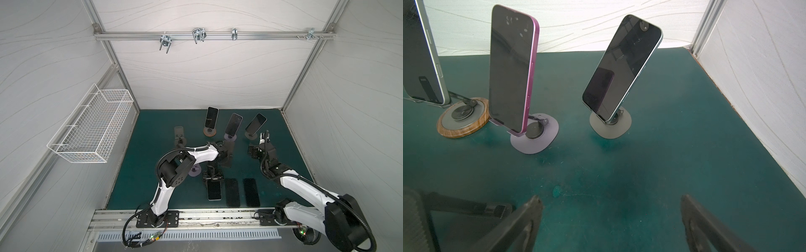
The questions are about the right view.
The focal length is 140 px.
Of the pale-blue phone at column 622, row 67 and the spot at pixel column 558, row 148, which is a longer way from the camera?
the spot at pixel column 558, row 148

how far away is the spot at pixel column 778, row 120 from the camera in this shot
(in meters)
0.291 m

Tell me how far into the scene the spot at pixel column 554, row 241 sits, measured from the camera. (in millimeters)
182 mm

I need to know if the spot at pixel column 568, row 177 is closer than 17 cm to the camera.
nope

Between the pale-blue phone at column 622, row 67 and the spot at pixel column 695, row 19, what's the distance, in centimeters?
40.5 cm

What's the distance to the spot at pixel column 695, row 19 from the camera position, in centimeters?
44.4 cm

